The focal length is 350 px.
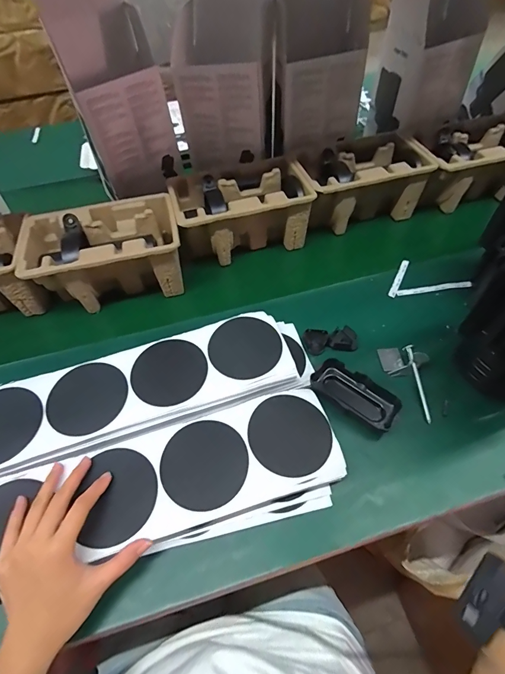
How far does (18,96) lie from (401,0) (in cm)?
147.4

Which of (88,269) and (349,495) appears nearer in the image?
(349,495)

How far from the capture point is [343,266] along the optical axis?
0.691 m

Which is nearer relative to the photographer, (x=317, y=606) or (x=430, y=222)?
(x=317, y=606)

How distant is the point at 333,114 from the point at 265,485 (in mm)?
675

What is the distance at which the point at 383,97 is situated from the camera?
2.379 feet

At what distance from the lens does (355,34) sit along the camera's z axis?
69.5 cm

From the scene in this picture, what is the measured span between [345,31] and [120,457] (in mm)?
845

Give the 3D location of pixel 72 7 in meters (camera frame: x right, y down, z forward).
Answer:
(-0.270, -0.494, 0.532)

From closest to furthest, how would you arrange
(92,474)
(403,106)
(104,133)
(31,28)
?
(92,474)
(104,133)
(403,106)
(31,28)

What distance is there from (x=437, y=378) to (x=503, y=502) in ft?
1.187

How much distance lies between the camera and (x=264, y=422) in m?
0.411

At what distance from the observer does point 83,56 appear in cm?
60.7

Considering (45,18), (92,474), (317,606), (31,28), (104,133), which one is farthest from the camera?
(31,28)

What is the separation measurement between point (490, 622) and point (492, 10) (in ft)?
3.193

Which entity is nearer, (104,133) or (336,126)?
(104,133)

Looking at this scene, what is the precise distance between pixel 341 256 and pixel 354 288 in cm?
14.1

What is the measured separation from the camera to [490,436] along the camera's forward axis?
1.386 ft

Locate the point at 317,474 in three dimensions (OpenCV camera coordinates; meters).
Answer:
(0.070, 0.148, 0.382)

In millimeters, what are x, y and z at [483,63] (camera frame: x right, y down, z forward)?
(473, -561, 727)

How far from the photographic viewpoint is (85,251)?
0.505m

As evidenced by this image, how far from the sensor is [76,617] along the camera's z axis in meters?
0.311

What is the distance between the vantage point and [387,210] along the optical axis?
70.2cm
